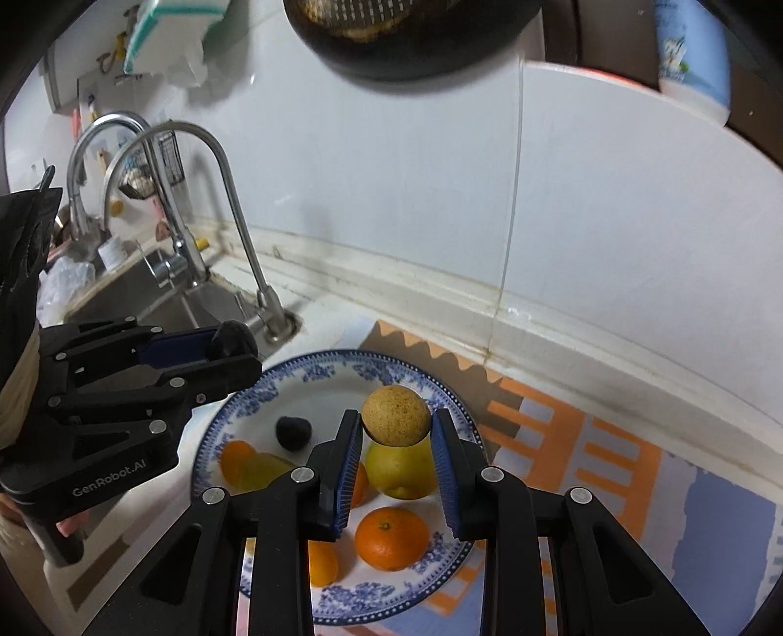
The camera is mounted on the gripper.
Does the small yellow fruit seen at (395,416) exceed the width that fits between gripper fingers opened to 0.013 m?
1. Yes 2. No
1.

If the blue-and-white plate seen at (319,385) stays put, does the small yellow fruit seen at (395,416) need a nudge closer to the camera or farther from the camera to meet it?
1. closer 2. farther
2.

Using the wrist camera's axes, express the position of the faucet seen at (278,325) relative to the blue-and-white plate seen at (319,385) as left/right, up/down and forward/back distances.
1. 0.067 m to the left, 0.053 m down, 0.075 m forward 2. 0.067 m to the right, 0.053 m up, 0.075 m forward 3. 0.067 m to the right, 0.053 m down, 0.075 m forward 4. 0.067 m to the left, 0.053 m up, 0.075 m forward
4.

